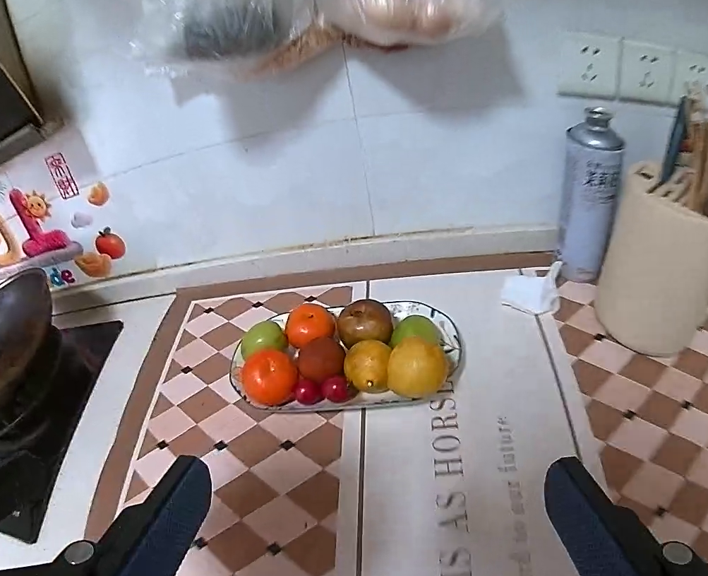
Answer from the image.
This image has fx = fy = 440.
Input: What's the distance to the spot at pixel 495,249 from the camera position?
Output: Approximately 25.3 inches.
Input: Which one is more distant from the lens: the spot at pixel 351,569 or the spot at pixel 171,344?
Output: The spot at pixel 171,344.
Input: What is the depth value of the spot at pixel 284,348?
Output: Approximately 20.1 inches.
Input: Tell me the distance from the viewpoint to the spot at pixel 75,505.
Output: Approximately 16.4 inches.
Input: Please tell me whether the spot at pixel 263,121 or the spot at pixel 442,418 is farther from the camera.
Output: The spot at pixel 263,121.
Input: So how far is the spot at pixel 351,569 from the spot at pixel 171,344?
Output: Approximately 16.6 inches.
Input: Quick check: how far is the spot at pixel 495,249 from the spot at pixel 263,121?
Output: Approximately 15.1 inches.
